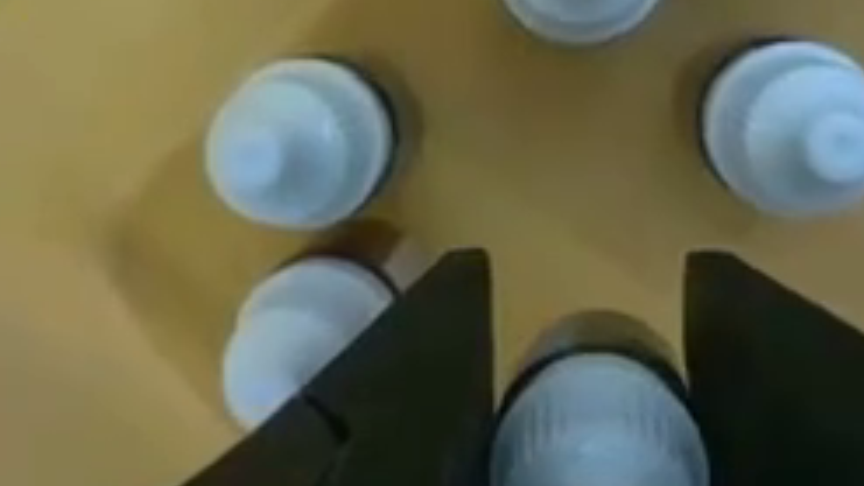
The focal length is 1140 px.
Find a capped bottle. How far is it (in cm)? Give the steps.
Pixel: (599, 463)
Opposite edges: (494, 465), (708, 465)
Size in the image = 708 - 494 = 214 px
Physical size: about 1.6 cm
Distance = focal length * physical size / size in the image = 1140 * 1.6 / 214 = 8.5 cm
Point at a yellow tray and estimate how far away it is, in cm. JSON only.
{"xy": [57, 218], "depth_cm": 15.6}
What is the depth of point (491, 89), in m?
0.15
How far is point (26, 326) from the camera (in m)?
0.16
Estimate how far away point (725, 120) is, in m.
0.12
